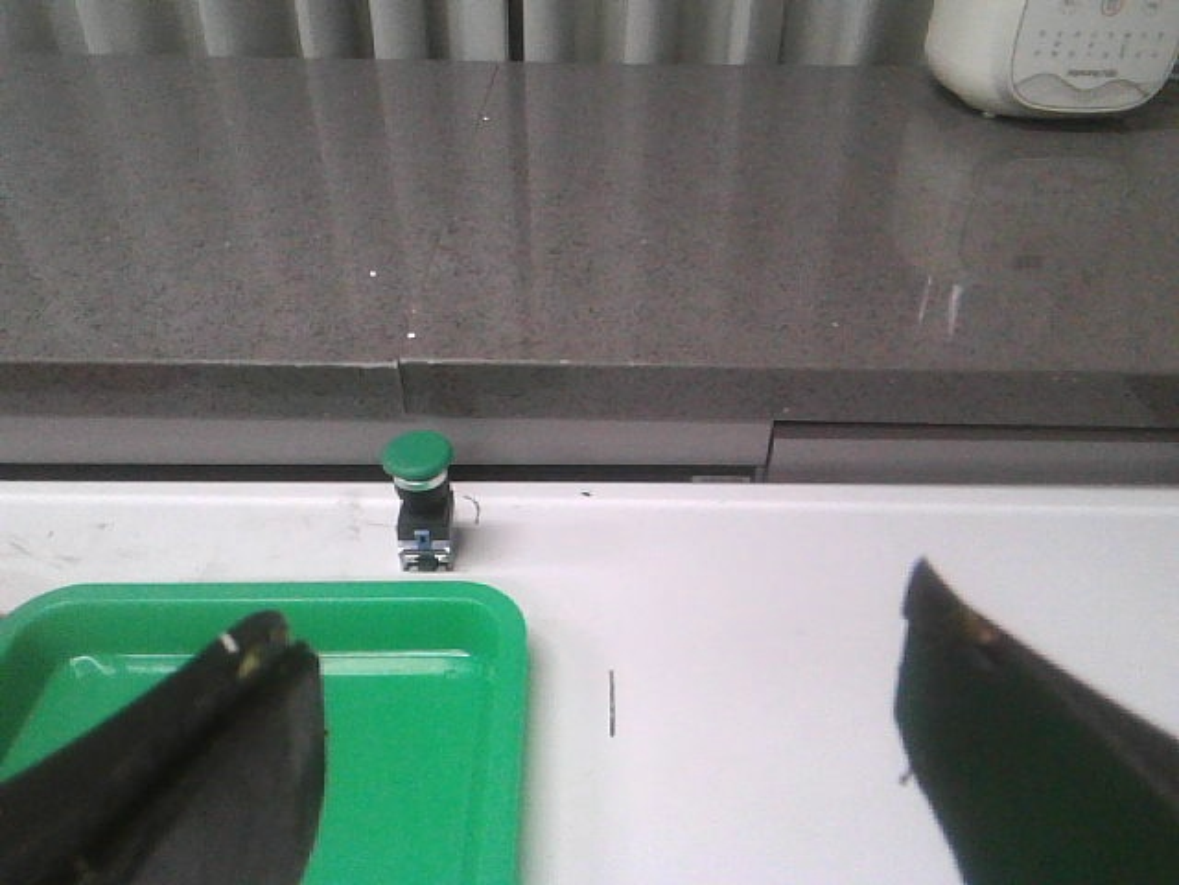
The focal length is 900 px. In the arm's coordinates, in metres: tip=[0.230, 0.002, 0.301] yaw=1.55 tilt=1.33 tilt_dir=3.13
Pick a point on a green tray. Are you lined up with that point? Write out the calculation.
Green tray: pixel (424, 655)
Going straight down, the gripper lands: below the picture
Error right in the picture ≈ -0.097 m
Error up in the picture ≈ 0.244 m
Picture right, in the arm's axes = (cos(yaw), sin(yaw)) = (cos(1.55), sin(1.55)) = (0.021, 1.000)
Picture up, in the arm's axes = (-sin(yaw), cos(yaw)) = (-1.000, 0.021)
Move = error right × picture right + error up × picture up = -0.097 × (0.021, 1.000) + 0.244 × (-1.000, 0.021) = (-0.246, -0.092) m
Goal = tip + move = (0.230, 0.002) + (-0.246, -0.092) = (-0.016, -0.090) m
Distance to move = √((-0.246)² + (-0.092)²) = 0.263 m
Lined up (within 0.02 m)? 0.263 ≥ 0.02, so no
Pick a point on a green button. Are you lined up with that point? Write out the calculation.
Green button: pixel (415, 456)
Going straight down, the gripper lands: below the picture
Error right in the picture ≈ -0.103 m
Error up in the picture ≈ 0.316 m
Picture right, in the arm's axes = (cos(yaw), sin(yaw)) = (cos(1.55), sin(1.55)) = (0.021, 1.000)
Picture up, in the arm's axes = (-sin(yaw), cos(yaw)) = (-1.000, 0.021)
Move = error right × picture right + error up × picture up = -0.103 × (0.021, 1.000) + 0.316 × (-1.000, 0.021) = (-0.318, -0.096) m
Goal = tip + move = (0.230, 0.002) + (-0.318, -0.096) = (-0.088, -0.094) m
Distance to move = √((-0.318)² + (-0.096)²) = 0.332 m
Lined up (within 0.02 m)? 0.332 ≥ 0.02, so no
